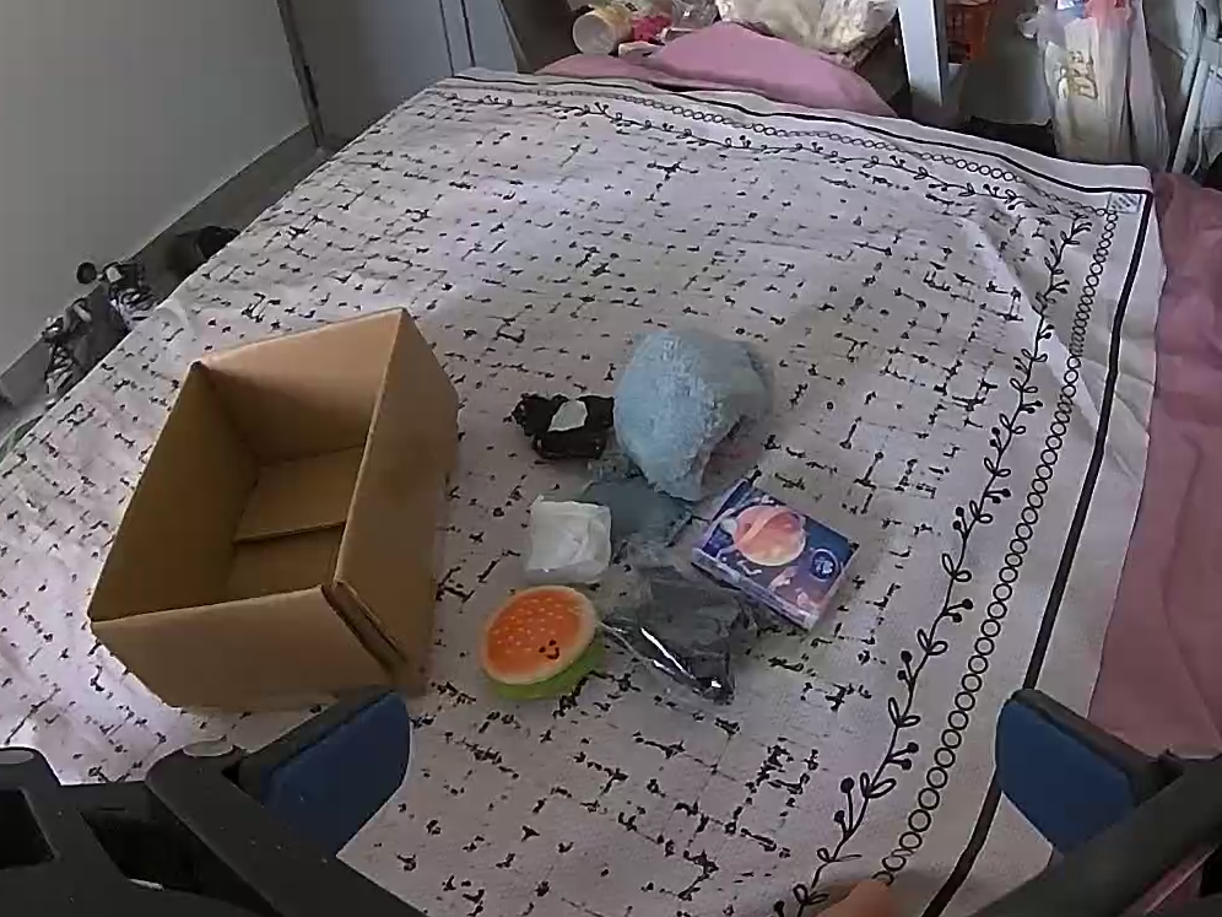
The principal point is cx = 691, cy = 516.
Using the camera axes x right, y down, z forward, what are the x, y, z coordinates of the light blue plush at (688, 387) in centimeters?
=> (-0.5, -4.3, 45.5)
